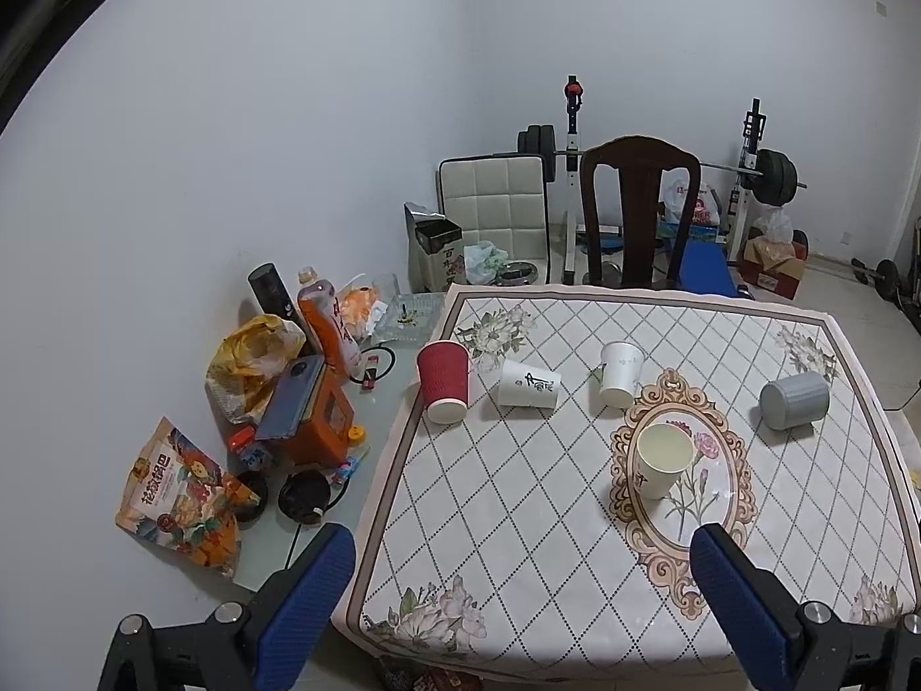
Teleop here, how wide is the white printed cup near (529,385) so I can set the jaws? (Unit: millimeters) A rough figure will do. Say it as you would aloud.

Sixty-two millimetres

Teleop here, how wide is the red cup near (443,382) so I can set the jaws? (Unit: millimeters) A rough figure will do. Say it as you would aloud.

Seventy-two millimetres

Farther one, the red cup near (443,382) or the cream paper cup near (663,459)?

The red cup

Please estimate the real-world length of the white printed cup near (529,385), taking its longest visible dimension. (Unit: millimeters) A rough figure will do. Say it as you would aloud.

Eighty-nine millimetres

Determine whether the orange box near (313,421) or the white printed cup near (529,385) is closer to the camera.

The orange box

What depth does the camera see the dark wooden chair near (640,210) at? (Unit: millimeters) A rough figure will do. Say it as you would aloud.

One thousand two hundred twelve millimetres

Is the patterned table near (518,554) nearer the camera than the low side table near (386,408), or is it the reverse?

The patterned table

